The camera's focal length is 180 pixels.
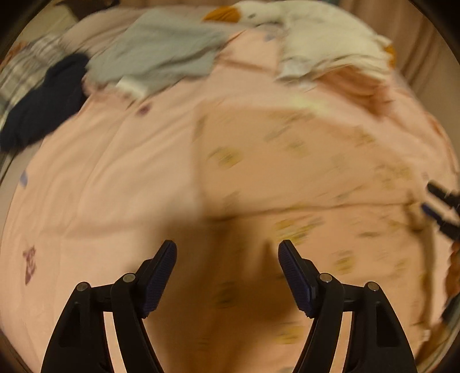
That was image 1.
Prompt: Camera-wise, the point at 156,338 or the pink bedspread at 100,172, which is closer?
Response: the point at 156,338

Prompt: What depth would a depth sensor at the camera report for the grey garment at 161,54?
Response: approx. 9.6 inches

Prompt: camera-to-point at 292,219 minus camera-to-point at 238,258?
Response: approx. 0.8 inches

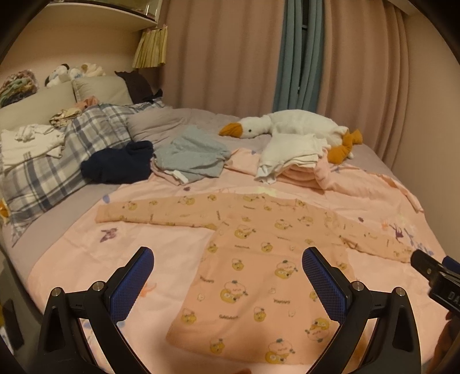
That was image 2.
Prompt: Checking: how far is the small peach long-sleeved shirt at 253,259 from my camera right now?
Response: approx. 14.0 inches

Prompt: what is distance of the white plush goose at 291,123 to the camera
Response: approx. 34.8 inches

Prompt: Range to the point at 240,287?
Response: approx. 11.7 inches

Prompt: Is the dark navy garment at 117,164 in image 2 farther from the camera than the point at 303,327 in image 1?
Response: yes

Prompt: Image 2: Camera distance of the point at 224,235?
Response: approx. 16.3 inches

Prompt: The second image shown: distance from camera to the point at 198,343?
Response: approx. 7.8 inches

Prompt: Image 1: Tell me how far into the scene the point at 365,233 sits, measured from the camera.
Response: approx. 6.2 inches

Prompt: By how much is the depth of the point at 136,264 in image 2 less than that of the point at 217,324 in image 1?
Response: 1.2 inches

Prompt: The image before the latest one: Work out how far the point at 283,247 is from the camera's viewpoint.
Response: approx. 4.2 inches

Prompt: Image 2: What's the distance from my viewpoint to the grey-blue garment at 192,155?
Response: approx. 26.0 inches

